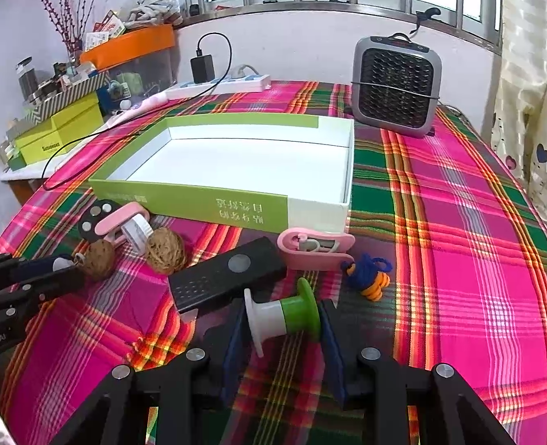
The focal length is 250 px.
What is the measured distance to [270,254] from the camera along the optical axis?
14.1cm

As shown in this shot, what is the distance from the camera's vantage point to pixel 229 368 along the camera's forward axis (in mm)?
69

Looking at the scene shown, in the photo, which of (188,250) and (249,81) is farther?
(249,81)

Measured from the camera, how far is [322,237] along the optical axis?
156 mm

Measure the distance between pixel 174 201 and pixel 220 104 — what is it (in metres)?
0.31

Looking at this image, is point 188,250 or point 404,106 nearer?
point 188,250

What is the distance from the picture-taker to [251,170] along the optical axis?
242 millimetres

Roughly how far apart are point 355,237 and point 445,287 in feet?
0.24

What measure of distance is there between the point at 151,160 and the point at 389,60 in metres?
0.32

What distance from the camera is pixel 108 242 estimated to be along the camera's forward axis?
162 mm

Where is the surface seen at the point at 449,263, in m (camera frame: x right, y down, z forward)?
(0.128, 0.027, 0.150)

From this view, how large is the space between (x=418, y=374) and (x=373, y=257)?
10.3 centimetres

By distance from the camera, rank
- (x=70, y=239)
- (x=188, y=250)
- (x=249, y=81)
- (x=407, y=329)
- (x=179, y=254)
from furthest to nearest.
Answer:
1. (x=249, y=81)
2. (x=70, y=239)
3. (x=188, y=250)
4. (x=179, y=254)
5. (x=407, y=329)

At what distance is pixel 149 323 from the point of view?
0.13 metres

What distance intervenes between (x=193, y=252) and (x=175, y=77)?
0.75 meters

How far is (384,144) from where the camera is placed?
0.911 ft

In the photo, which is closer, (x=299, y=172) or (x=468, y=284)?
(x=468, y=284)

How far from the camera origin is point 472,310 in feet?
0.40

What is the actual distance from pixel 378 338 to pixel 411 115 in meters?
0.28

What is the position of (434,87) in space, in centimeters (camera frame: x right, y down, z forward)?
(19.7, -17.4, 23.4)

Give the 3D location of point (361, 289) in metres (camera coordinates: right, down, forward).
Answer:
(0.051, 0.038, 0.136)

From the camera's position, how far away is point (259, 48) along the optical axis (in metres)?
0.57

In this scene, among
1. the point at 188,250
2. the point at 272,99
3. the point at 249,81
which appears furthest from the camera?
the point at 249,81
